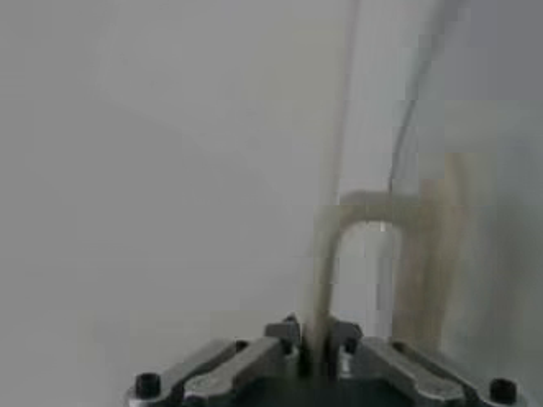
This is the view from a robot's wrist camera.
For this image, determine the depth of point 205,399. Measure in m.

approximately 0.147 meters

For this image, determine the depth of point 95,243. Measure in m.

approximately 0.505 meters

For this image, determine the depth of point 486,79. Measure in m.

approximately 0.219 meters

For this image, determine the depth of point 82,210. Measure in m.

approximately 0.495 meters

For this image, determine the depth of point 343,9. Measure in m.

approximately 0.461 meters

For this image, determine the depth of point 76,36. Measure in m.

approximately 0.454 meters

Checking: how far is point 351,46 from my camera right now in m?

approximately 0.470 meters

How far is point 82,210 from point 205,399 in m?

approximately 0.383 meters

